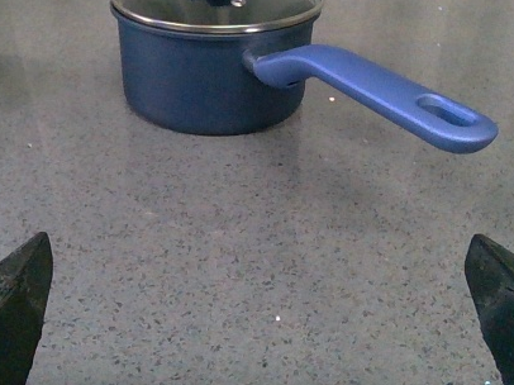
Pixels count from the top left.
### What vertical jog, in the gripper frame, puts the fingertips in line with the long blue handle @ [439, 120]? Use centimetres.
down 3.7

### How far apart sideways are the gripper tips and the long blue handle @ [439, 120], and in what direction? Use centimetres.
right 9.5

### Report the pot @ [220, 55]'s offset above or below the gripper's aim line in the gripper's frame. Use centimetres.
down 6.0

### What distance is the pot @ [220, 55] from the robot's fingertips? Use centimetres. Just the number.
26.5

